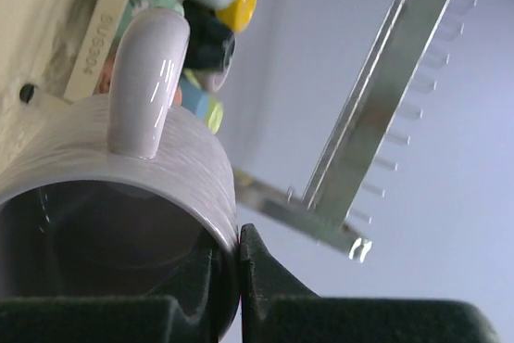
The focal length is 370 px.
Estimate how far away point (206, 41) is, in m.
0.475
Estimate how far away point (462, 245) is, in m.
0.677
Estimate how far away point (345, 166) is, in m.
0.357
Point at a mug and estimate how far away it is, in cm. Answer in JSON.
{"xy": [110, 196], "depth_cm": 16.4}
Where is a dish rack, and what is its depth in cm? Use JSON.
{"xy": [403, 61], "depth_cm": 34.2}
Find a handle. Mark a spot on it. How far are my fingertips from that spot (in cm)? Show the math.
Where the fingertips would meet: pixel (230, 229), depth ~ 15.0 cm
Handle: pixel (154, 43), depth ~ 9.7 cm
Forward = object depth - fingertip depth = 9.7 - 15.0 = -5.3 cm
Right of the fingertips ~ -2.0 cm
Down from the fingertips ~ -5.5 cm
Straight-line distance = sqrt(forward**2 + right**2 + down**2) = sqrt((-5.3)**2 + (-2.0)**2 + (-5.5)**2) = 7.9 cm
